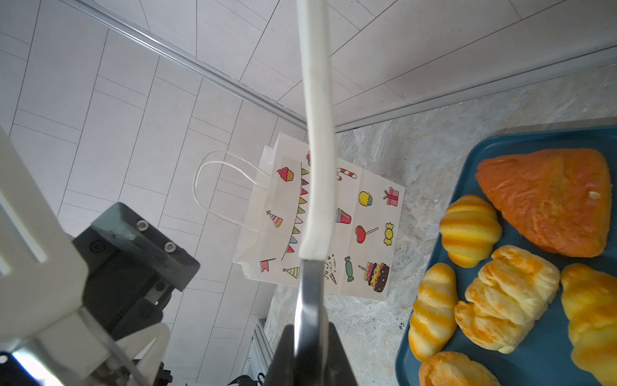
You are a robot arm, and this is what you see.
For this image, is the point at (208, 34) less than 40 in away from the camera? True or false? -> true
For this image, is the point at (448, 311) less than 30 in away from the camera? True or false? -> true
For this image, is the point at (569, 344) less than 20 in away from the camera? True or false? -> true
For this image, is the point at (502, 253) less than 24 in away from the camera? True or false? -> true
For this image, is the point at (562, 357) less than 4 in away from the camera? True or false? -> false
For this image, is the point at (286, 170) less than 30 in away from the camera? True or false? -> true
